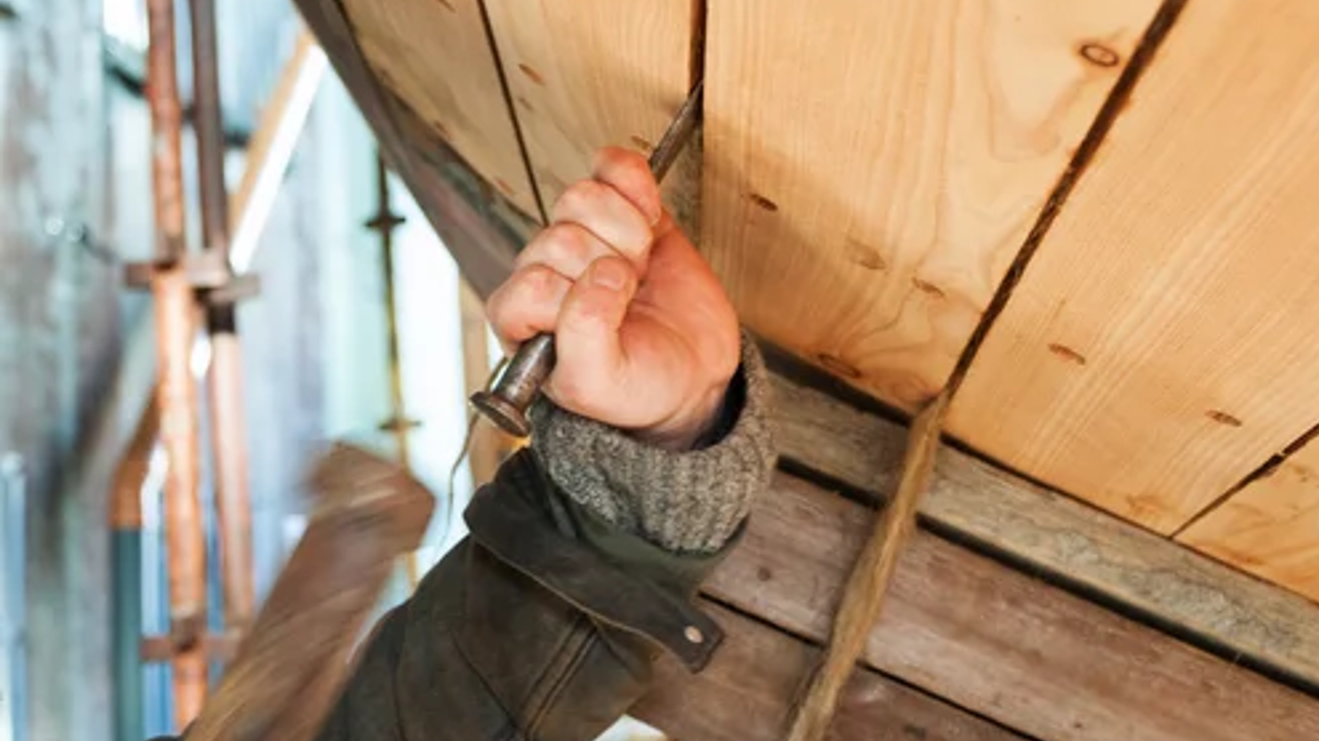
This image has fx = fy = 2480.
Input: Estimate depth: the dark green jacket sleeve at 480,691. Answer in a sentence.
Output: In this image, the depth of the dark green jacket sleeve at 480,691 is roughly 1.34m.
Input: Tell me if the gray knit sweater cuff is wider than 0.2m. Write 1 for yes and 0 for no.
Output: 0
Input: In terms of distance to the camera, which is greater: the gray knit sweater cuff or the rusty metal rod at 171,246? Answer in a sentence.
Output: Of the gray knit sweater cuff and the rusty metal rod at 171,246, the more distant from the viewpoint is the rusty metal rod.
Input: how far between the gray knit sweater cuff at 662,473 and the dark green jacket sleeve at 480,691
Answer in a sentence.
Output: The distance separating the gray knit sweater cuff at 662,473 and the dark green jacket sleeve at 480,691 is roughly 0.19m.
